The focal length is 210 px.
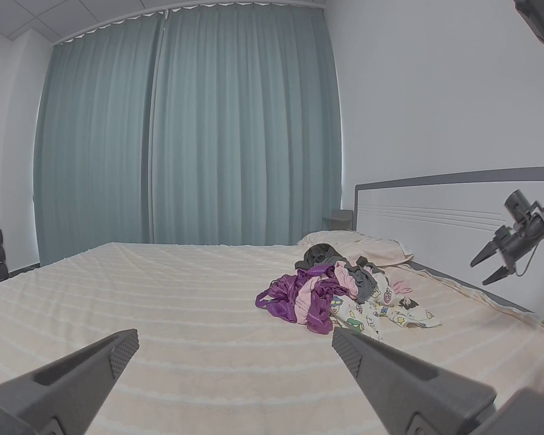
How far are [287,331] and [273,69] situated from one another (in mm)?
2081

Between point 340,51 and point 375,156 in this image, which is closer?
point 375,156

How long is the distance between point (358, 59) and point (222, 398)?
211.0 centimetres

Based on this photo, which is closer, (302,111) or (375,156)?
(375,156)

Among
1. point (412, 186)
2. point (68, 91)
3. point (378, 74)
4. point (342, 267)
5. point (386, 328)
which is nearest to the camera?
point (386, 328)

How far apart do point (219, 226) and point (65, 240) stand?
1675mm

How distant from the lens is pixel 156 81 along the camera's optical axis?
1.569 meters

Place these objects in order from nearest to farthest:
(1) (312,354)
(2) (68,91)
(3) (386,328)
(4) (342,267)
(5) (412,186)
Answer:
1. (1) (312,354)
2. (3) (386,328)
3. (4) (342,267)
4. (5) (412,186)
5. (2) (68,91)

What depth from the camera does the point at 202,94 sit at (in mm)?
1655

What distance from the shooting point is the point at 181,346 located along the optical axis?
372 millimetres

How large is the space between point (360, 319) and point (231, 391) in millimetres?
371

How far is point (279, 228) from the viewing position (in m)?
1.824

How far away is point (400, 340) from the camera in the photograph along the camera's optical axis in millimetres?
425

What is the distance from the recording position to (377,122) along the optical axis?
1348 mm

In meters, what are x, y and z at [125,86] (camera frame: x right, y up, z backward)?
(-1.354, 1.305, -1.522)

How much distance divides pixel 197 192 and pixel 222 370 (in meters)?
1.564

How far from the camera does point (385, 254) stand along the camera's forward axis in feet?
3.369

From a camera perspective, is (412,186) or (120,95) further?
(120,95)

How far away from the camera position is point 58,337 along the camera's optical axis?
0.908ft

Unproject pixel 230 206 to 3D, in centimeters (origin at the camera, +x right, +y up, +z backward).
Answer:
(-34.7, 9.6, -174.7)

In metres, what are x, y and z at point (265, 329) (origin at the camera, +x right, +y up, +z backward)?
(-0.010, -0.276, -0.479)

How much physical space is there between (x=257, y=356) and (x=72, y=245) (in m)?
2.295

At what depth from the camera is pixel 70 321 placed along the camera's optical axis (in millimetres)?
352
